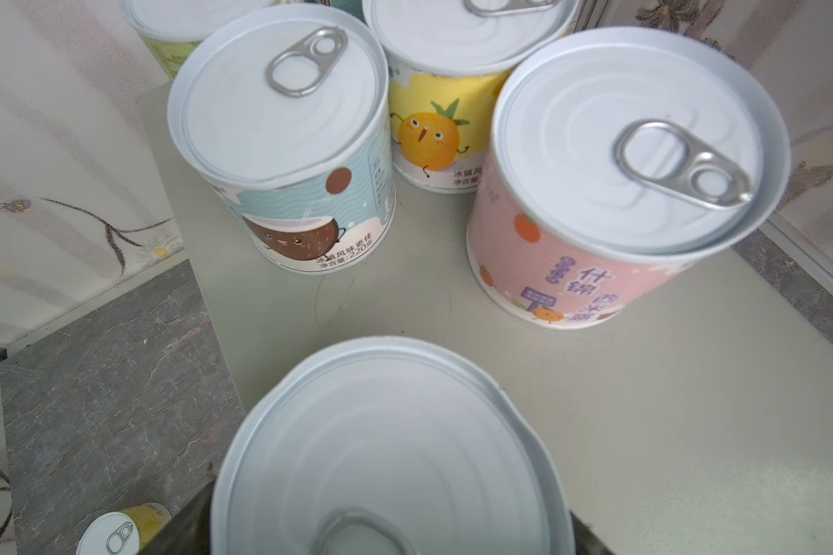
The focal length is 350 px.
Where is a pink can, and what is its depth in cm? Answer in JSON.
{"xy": [638, 163], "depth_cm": 9.6}
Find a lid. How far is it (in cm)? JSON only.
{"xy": [401, 455], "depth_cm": 7.5}
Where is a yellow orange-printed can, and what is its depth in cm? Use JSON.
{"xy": [457, 41], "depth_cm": 11.9}
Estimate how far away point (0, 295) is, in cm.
51.9
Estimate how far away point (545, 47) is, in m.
0.11
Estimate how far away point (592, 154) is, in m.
0.10
